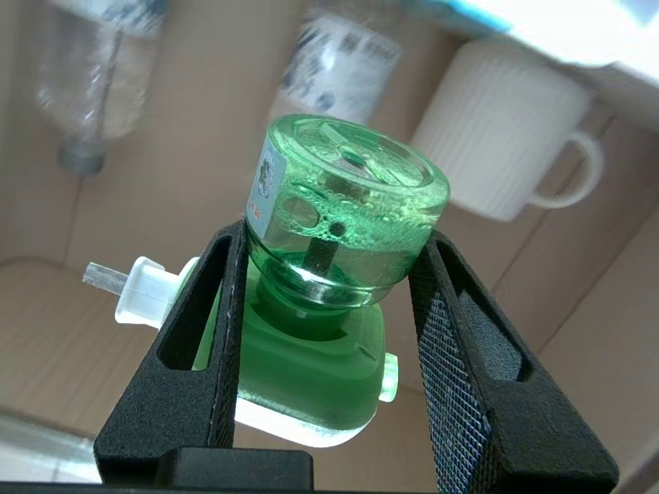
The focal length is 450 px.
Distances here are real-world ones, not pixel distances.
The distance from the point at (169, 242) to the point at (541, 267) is 31.8cm.
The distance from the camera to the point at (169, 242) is 38.8cm.
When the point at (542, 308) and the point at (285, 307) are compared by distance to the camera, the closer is the point at (285, 307).
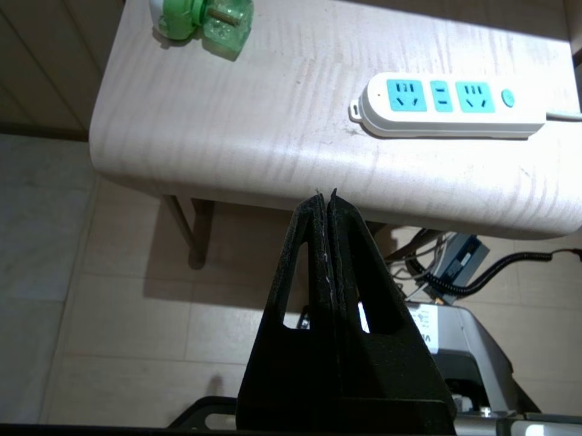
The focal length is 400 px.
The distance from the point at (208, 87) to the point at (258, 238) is 80.9cm.
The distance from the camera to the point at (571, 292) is 119.5cm.
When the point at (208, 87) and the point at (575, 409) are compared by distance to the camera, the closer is the point at (208, 87).
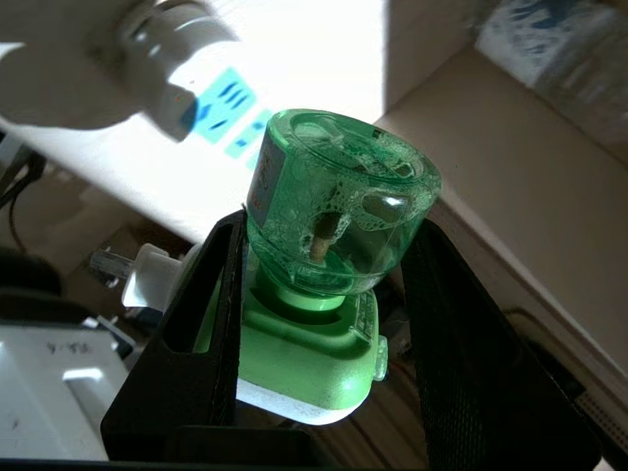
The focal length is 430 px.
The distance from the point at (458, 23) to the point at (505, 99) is 7.6cm.
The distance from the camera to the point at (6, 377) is 35.6cm.
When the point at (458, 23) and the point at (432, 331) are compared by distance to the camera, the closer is the point at (432, 331).
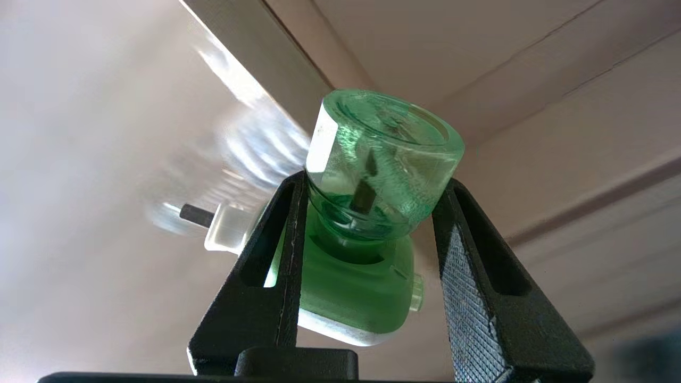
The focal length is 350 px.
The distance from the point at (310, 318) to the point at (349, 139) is 6.6cm.
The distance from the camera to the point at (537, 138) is 30.9cm.
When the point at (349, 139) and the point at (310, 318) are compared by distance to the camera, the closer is the point at (349, 139).
